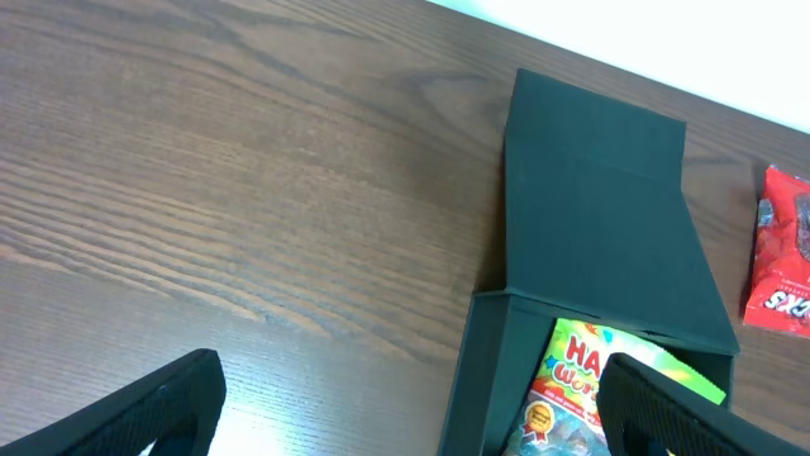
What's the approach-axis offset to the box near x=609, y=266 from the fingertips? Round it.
9 inches.
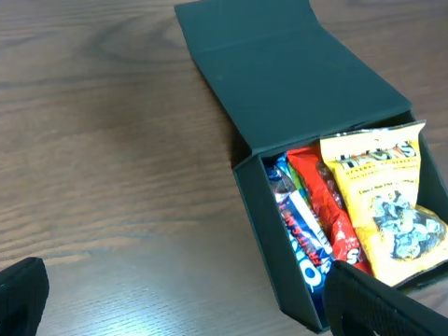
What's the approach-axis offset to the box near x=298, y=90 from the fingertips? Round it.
11 inches.
